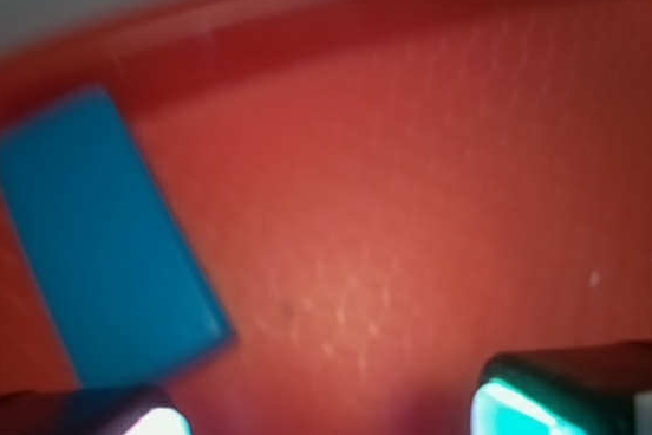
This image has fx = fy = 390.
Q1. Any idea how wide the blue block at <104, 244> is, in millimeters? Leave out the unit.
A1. 36

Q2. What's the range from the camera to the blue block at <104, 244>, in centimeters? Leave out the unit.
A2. 9.4

